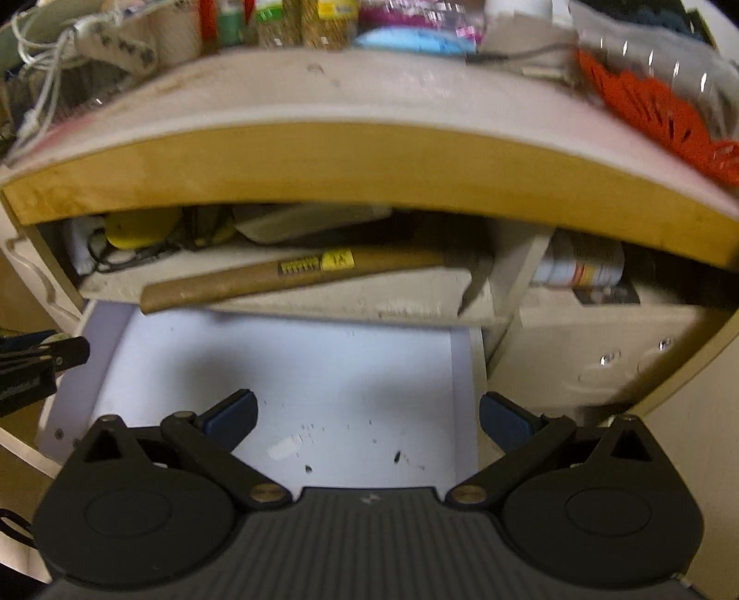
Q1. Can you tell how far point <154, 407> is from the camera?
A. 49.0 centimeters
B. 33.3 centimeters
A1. B

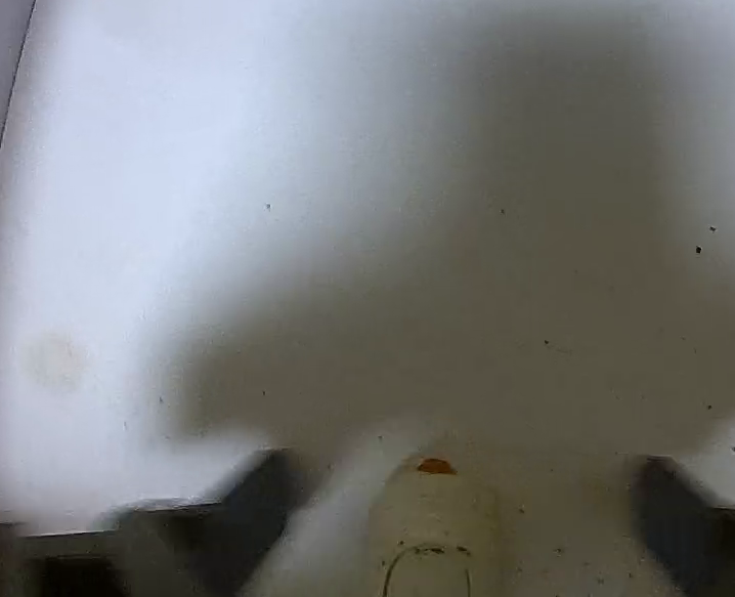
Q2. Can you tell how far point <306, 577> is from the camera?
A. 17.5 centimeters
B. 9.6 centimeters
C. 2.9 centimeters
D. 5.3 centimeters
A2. A

